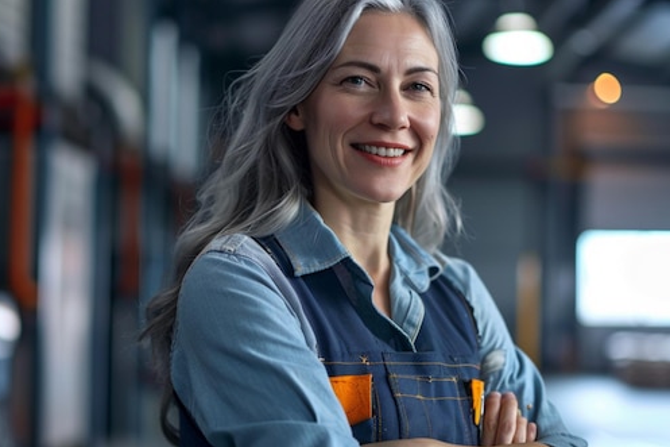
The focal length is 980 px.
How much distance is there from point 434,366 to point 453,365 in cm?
6

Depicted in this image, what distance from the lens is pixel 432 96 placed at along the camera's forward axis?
1.92m

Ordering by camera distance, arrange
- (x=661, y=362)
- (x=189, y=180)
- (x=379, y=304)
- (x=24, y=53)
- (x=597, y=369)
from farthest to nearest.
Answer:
(x=597, y=369), (x=661, y=362), (x=189, y=180), (x=24, y=53), (x=379, y=304)

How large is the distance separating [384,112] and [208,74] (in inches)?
651

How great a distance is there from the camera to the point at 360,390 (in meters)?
1.73

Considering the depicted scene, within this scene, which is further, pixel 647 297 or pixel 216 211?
pixel 647 297

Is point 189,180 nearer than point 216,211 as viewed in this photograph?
No

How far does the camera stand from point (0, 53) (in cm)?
575

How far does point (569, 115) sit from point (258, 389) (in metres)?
20.3

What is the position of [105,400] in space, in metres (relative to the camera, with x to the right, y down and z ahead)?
(-2.21, 1.70, 9.48)

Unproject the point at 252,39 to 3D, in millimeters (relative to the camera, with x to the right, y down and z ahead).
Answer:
(-1513, -3374, 18043)

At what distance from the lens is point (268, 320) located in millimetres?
1615

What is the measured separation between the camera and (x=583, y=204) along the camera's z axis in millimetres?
20933

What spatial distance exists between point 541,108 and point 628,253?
141 inches

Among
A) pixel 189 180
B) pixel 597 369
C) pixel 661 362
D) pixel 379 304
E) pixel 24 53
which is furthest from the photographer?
pixel 597 369

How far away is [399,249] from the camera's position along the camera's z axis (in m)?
2.02

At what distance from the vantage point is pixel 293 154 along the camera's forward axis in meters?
1.96

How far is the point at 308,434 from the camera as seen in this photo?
5.03 feet

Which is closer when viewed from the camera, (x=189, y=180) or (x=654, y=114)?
(x=189, y=180)

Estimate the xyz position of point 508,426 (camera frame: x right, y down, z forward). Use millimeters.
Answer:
(335, 390, 1911)

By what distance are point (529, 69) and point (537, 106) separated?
2.64 ft

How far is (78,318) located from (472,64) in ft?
44.8

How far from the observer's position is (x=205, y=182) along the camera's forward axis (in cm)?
210
